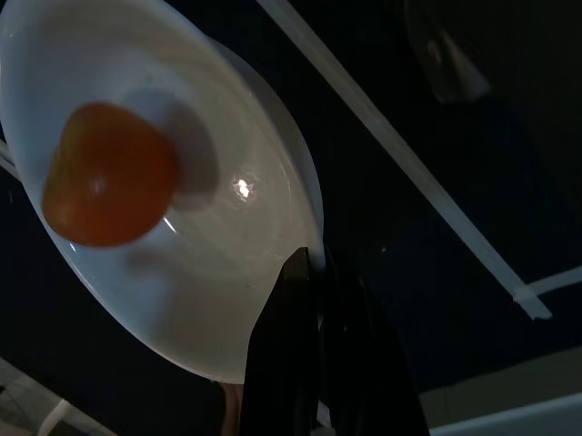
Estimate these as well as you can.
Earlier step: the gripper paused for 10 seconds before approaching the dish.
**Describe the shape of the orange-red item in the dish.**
Rounded, slightly lumpy

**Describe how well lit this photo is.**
The photo is dimly lit, with much of the scene in deep shadow.

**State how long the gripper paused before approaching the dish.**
The gripper paused for 10 seconds.

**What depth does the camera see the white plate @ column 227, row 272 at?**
16.0cm.

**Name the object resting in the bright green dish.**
The dish isn't green but white or pale grey, and it holds a rounded orange-red item that looks like a tomato.

